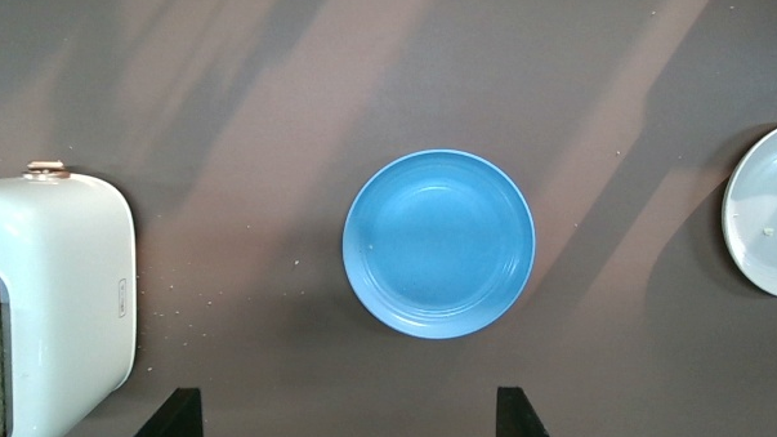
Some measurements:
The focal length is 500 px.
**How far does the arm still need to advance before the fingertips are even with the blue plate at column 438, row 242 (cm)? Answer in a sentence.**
The axial distance from the jaws to the blue plate at column 438, row 242 is 37.1 cm.

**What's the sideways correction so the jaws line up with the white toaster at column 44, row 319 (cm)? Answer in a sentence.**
The left/right displacement of the white toaster at column 44, row 319 relative to the tool tip is 24.4 cm to the left.

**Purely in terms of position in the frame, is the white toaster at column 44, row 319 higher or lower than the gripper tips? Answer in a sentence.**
In the frame, the white toaster at column 44, row 319 appears higher than the gripper tips.

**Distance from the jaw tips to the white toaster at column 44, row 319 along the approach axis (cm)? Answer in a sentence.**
In the pointing direction, the distance still to close between the jaws and the white toaster at column 44, row 319 is 20.4 cm.

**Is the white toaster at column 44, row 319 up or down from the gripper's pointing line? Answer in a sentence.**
In the gripper's own frame, the vertical direction toward the white toaster at column 44, row 319 is down.

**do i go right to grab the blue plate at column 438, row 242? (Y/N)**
Y.

